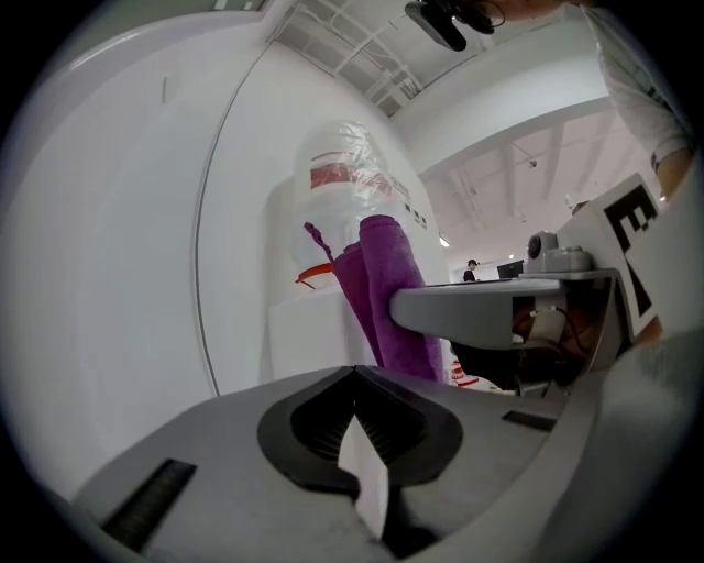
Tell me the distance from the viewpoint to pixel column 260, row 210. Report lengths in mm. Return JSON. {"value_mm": 391}
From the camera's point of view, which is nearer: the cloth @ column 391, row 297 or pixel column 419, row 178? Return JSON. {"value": "cloth @ column 391, row 297"}
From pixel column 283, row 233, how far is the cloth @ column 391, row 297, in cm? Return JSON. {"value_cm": 40.9}
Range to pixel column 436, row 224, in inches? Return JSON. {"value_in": 60.9}
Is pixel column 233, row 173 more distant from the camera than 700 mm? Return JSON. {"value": false}
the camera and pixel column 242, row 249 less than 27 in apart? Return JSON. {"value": true}
